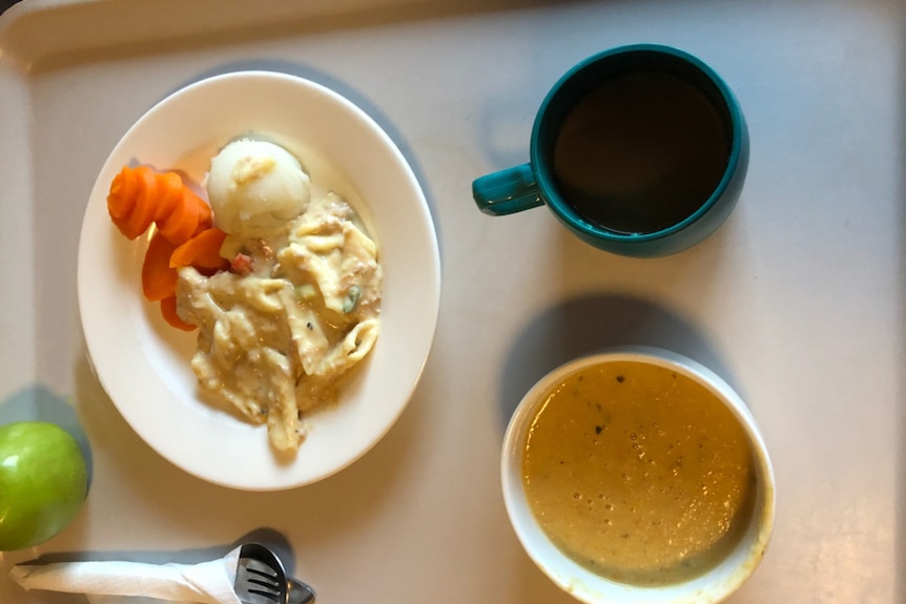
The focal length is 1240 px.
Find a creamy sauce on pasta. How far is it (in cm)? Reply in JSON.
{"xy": [286, 315], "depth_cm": 66.4}
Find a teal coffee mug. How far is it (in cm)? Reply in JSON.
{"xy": [632, 153], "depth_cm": 59.3}
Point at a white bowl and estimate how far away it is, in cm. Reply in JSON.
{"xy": [166, 349], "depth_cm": 68.3}
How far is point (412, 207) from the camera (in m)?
0.646
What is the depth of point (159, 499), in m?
0.700
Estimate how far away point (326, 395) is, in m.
0.665
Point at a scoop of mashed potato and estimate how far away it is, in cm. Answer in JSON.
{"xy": [255, 187], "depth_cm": 64.4}
